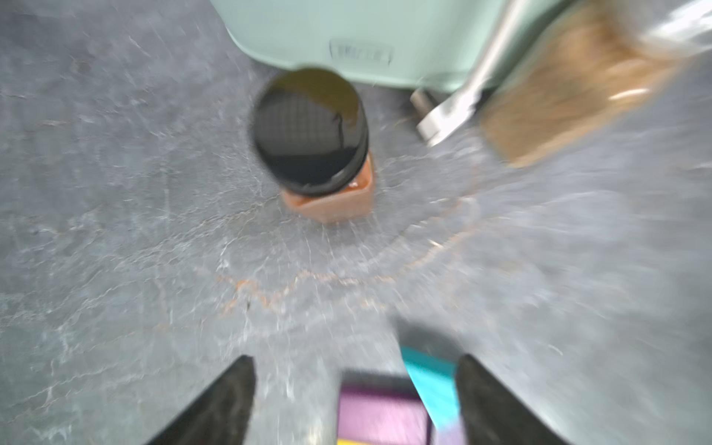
the spot at pixel (428, 292) observed depth:
0.183 m
straight-line distance the spot at pixel (428, 292) to the spot at pixel (130, 50):
0.309 m
the spot at pixel (181, 345) distance from lens:
0.193 m
distance camera to the spot at pixel (553, 344):
0.175 m
